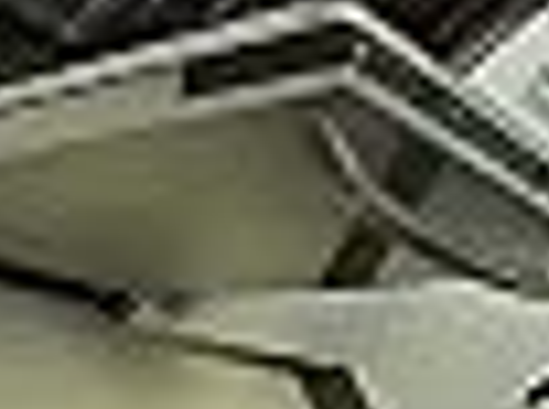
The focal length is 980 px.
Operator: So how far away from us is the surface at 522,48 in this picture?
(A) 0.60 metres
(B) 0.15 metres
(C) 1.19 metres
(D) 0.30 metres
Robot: (C)
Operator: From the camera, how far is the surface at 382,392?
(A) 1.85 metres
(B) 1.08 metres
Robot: (A)
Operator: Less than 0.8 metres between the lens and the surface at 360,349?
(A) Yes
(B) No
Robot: (B)
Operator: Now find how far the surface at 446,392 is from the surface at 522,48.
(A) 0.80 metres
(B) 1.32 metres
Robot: (A)
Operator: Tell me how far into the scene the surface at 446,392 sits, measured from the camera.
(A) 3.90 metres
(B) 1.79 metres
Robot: (B)
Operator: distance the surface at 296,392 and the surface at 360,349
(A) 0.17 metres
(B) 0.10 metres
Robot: (A)
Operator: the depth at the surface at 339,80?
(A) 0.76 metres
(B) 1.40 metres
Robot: (A)
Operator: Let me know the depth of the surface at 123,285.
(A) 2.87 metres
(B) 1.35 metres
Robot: (B)
